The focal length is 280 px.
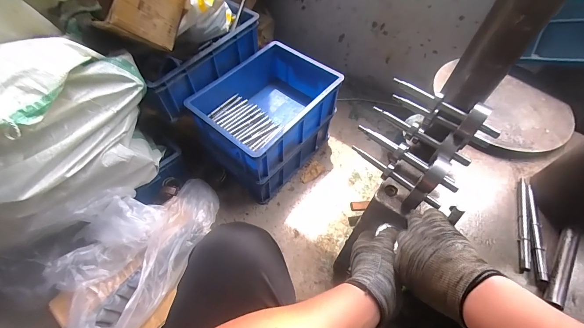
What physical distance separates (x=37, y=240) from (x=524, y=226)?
103.1cm

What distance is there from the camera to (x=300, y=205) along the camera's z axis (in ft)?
3.102

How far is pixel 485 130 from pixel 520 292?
0.216 meters

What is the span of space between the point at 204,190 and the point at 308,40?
804 millimetres

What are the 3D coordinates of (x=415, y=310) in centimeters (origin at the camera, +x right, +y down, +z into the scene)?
(32.9, 39.0, 75.6)

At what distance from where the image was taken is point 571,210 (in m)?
0.431

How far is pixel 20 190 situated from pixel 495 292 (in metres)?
0.746

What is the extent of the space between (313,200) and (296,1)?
818 mm

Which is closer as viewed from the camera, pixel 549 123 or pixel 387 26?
pixel 549 123

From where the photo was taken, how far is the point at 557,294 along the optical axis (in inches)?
15.00

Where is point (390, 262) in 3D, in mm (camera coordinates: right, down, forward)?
(132, 133, 383)

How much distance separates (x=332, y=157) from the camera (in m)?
1.043

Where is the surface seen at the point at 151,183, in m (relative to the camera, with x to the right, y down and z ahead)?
(-0.413, 0.059, 0.834)

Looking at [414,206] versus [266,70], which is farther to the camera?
[266,70]

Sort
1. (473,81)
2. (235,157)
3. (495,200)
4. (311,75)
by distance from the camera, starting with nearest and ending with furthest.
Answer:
(473,81)
(495,200)
(235,157)
(311,75)

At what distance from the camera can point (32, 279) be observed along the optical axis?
698 mm

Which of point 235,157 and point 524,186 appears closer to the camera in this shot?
point 524,186

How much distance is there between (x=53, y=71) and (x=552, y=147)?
90.0cm

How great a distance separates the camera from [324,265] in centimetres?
82.9

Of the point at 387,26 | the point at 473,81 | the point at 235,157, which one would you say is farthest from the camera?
the point at 387,26

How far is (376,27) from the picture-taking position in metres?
1.077

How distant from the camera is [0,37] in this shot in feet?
1.844

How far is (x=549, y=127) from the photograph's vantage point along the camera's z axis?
54.3 cm
